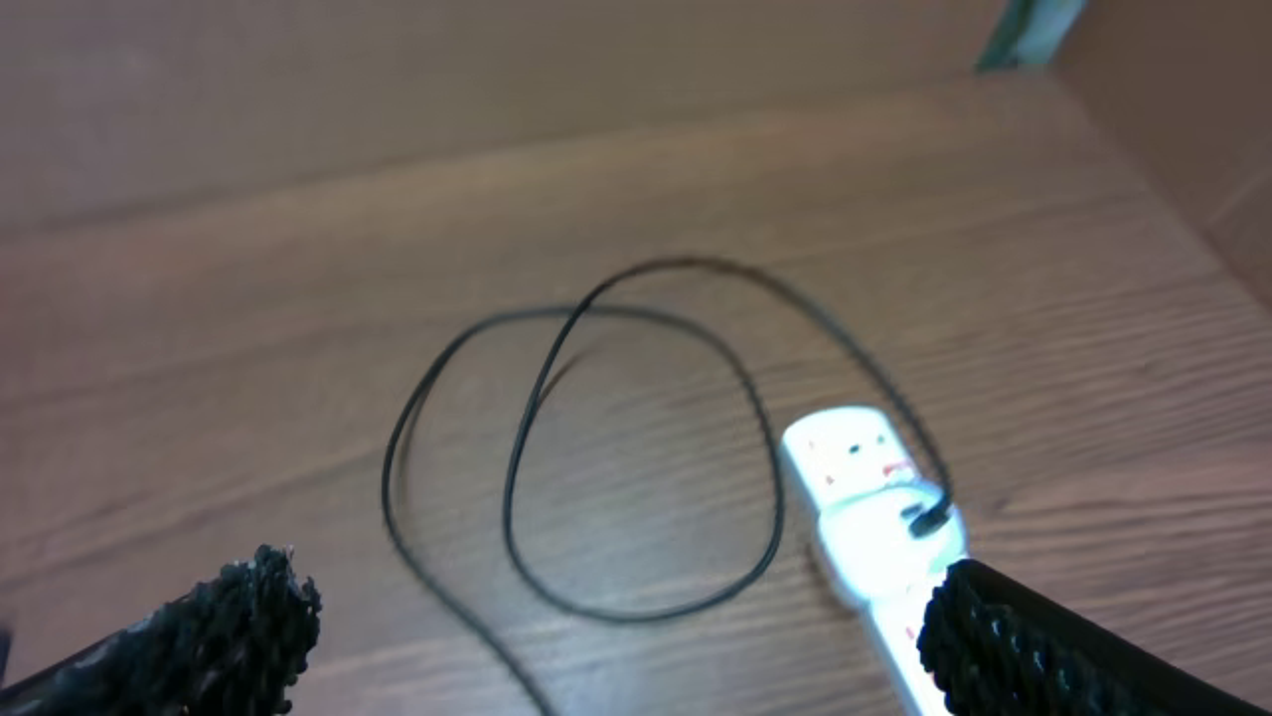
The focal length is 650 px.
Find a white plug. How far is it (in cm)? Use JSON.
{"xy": [867, 494], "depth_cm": 33.2}
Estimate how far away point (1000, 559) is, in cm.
36.4
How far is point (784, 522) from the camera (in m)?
0.377
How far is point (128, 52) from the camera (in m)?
0.418
